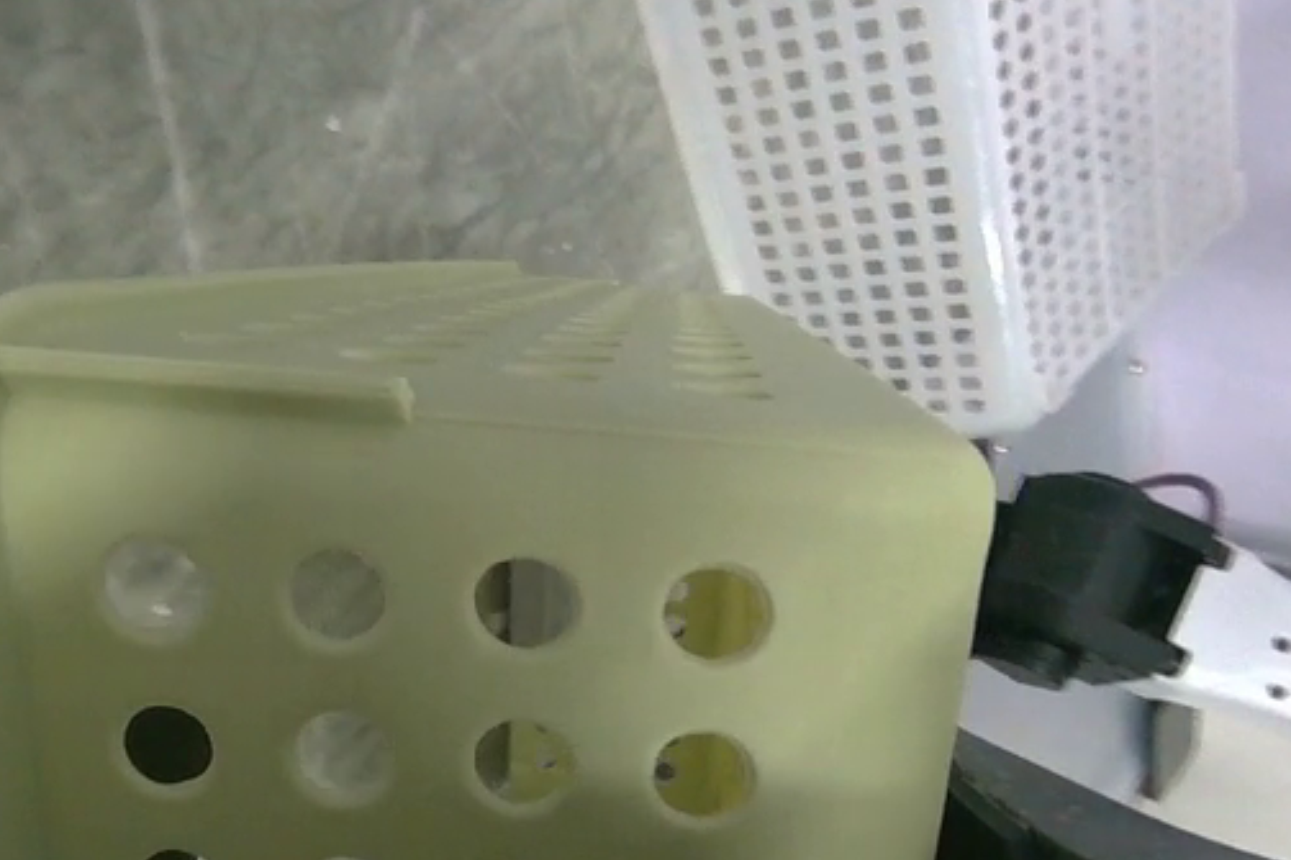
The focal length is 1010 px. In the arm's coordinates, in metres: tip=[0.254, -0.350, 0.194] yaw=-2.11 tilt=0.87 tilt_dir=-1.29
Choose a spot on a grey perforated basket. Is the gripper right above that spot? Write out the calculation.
Grey perforated basket: pixel (958, 132)
Spot straight below the gripper: (164, 480)
Error right in the image ≈ 0.239 m
Error up in the image ≈ 0.101 m
Image right, in the arm's axes = (cos(yaw), sin(yaw)) = (cos(-2.11), sin(-2.11)) = (-0.513, -0.858)
Image up, in the arm's axes = (-sin(yaw), cos(yaw)) = (0.858, -0.513)
Move = error right · image right + error up · image up = 0.239 · (-0.513, -0.858) + 0.101 · (0.858, -0.513) = (-0.036, -0.257) m
New position = tip + move = (0.254, -0.350) + (-0.036, -0.257) = (0.218, -0.607) m
Distance to move = √((-0.036)² + (-0.257)²) = 0.260 m
Lined up (within 0.02 m)? 0.260 ≥ 0.02, so no
